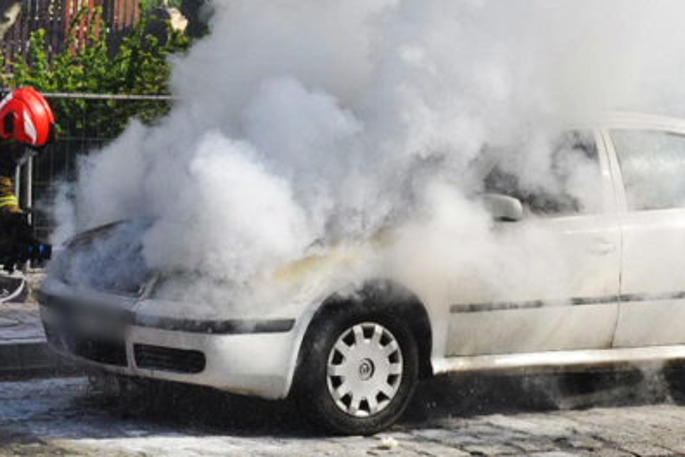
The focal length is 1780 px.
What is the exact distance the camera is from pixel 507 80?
8.79m

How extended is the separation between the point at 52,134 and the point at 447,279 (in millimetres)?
2218

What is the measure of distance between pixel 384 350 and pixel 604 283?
1.25 metres

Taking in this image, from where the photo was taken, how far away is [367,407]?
8.31m

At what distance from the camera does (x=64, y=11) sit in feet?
81.5

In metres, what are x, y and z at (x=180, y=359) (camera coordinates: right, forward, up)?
(-0.73, 8.04, -0.59)

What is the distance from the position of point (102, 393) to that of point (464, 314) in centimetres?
208

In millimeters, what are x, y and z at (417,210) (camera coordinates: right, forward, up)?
(358, 8474, 86)

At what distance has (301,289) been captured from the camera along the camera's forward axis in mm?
8122

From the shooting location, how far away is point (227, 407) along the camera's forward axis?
8.73m

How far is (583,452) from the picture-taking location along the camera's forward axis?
8142mm

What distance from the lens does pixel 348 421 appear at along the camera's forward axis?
826 cm

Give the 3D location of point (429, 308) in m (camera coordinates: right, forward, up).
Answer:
(0.41, 8.45, -0.38)

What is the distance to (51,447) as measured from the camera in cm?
800

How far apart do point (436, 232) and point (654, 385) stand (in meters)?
1.91

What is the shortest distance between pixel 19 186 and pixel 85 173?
335 centimetres

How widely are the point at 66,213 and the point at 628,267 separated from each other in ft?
11.0

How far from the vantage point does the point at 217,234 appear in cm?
803
